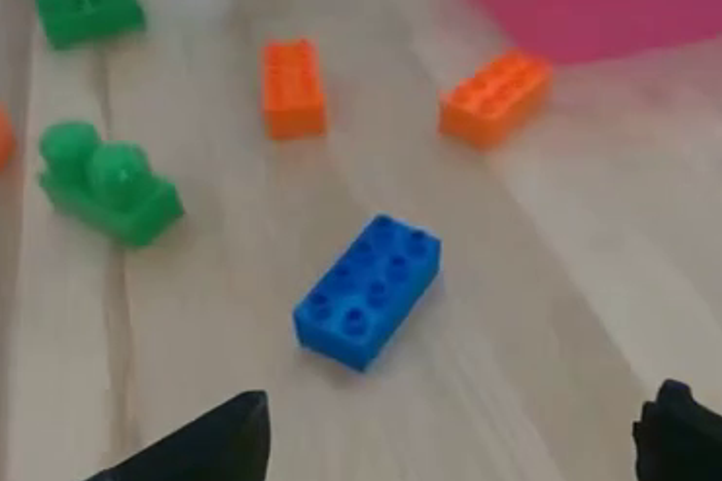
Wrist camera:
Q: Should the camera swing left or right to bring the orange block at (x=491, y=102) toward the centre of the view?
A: right
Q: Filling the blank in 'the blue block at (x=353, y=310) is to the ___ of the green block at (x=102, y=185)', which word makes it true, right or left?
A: right
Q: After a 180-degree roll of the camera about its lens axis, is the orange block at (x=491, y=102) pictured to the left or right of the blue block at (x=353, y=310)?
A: left
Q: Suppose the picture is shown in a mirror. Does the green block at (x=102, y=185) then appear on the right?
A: yes
